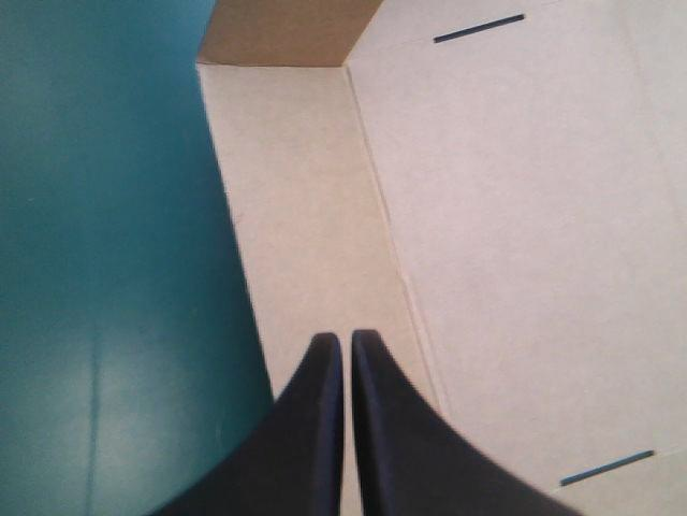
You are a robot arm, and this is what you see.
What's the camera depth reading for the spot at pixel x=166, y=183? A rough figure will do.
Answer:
33 centimeters
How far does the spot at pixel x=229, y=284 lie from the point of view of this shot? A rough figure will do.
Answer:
32 centimeters
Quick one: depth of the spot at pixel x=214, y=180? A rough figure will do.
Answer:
33 centimeters
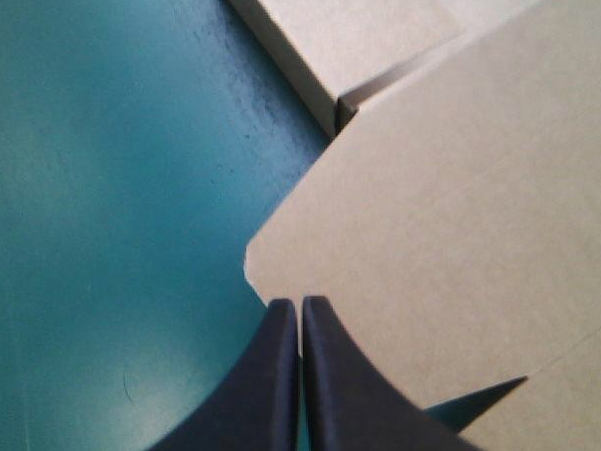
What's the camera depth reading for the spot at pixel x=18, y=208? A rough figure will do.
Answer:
35 centimeters
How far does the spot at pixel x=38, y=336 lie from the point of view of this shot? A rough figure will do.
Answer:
34 centimeters
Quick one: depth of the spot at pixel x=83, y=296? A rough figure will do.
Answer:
34 centimeters
